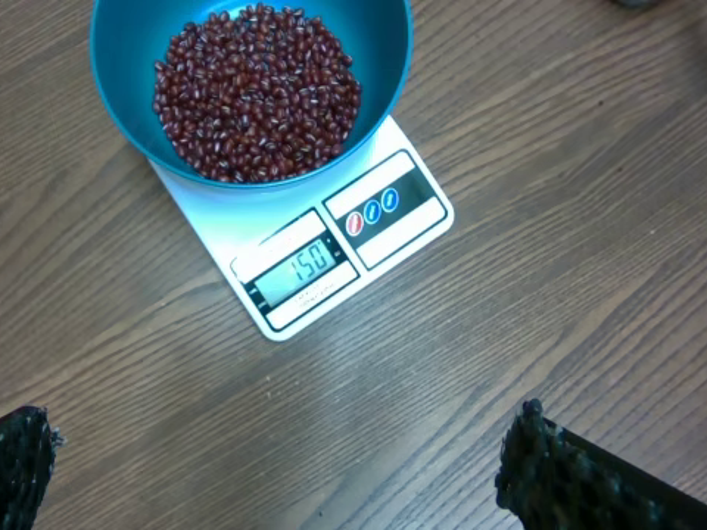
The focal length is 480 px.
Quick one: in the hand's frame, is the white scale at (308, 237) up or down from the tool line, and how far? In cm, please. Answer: You'd move 4.9 cm down.
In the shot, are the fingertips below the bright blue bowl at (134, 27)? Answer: Yes.
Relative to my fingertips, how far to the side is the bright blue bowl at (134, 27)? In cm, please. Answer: Something like 8.8 cm left.
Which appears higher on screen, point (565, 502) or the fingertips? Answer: In the photo, the fingertips appear higher than point (565, 502).
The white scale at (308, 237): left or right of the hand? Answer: Right, no doubt.
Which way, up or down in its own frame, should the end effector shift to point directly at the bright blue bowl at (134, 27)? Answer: Move the gripper up.
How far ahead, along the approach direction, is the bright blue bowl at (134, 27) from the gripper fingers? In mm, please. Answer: Approximately 237 mm.
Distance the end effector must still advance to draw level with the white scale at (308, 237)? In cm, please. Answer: 21.9 cm more.
